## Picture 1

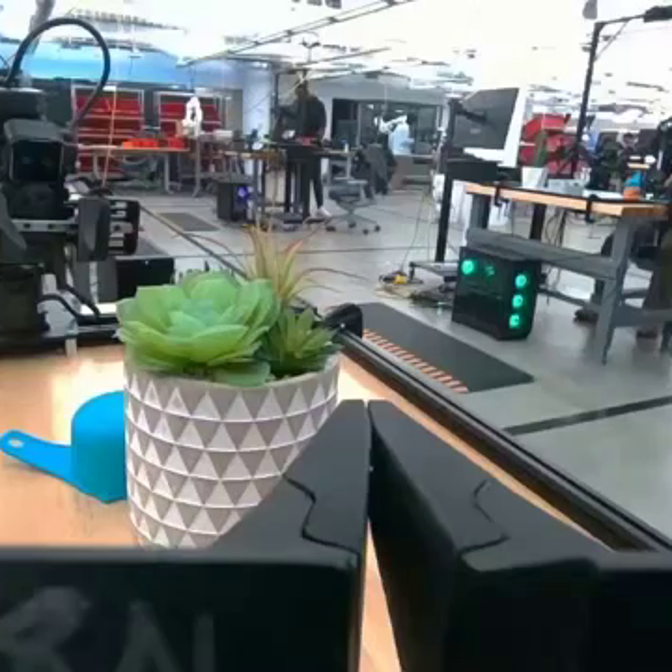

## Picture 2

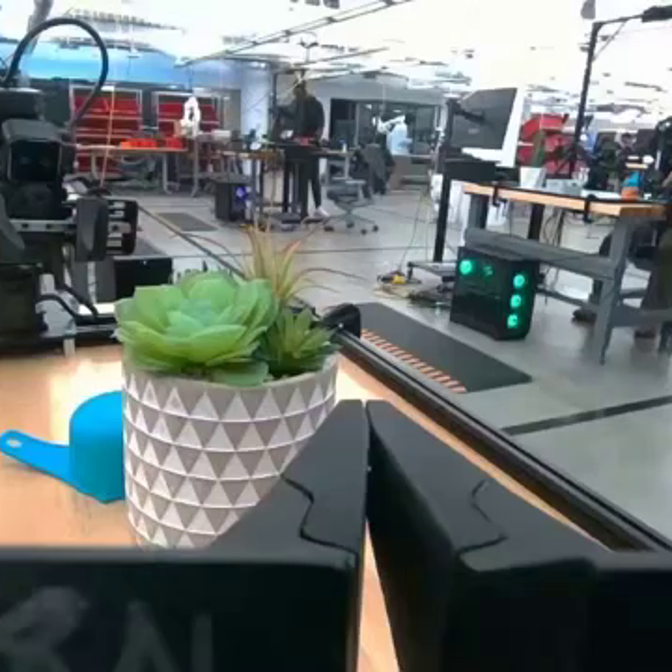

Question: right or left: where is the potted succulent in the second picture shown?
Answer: Left.

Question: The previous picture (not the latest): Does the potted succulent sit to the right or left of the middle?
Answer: Left.

